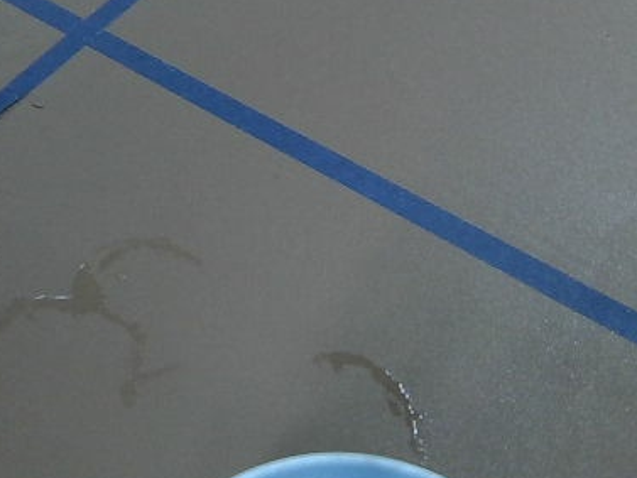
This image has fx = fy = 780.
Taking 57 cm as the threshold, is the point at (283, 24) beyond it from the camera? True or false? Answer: False.
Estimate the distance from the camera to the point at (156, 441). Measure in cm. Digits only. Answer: 21.4
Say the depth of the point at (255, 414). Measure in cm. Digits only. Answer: 21.9
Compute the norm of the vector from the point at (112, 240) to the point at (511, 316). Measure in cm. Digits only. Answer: 12.5
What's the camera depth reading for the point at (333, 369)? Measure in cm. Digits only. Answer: 22.6
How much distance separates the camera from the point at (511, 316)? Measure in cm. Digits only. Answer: 23.6
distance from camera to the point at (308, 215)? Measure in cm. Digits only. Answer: 25.3
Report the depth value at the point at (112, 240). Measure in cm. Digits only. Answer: 24.7
